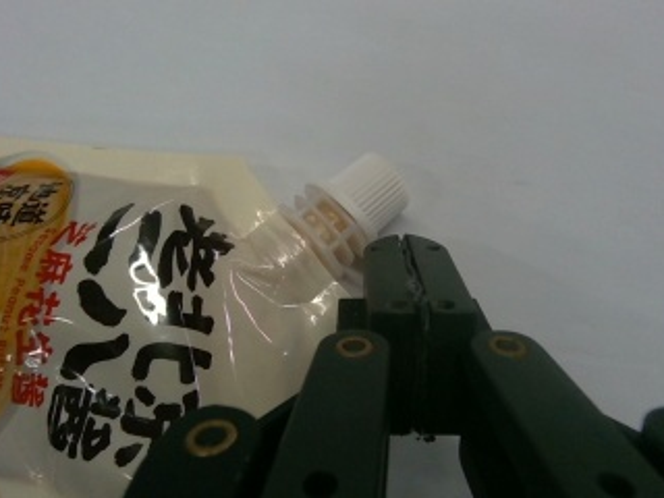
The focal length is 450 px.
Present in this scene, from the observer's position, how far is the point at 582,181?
0.121 meters

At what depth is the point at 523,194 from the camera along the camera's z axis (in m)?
0.122

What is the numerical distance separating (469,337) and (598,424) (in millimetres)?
25

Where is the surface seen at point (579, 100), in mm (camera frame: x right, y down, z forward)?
(72, -43, 126)

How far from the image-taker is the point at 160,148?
0.143 m

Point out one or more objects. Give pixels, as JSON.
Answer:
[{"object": "spouted pouch", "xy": [79, 312]}]

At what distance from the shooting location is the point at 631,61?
0.417 feet

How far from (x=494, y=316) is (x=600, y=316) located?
0.028 meters

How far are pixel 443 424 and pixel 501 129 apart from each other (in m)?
0.087

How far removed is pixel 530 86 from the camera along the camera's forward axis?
129mm

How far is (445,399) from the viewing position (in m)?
0.078

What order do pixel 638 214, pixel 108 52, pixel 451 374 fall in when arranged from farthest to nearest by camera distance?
1. pixel 108 52
2. pixel 638 214
3. pixel 451 374

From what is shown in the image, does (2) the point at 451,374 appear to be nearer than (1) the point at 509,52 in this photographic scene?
Yes

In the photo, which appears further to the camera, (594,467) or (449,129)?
(449,129)

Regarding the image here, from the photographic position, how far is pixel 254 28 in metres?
0.151

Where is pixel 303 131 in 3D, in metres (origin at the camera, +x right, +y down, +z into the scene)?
(-0.008, -0.035, 0.137)

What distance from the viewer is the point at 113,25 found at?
0.530 feet

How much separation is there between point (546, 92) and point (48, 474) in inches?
6.06
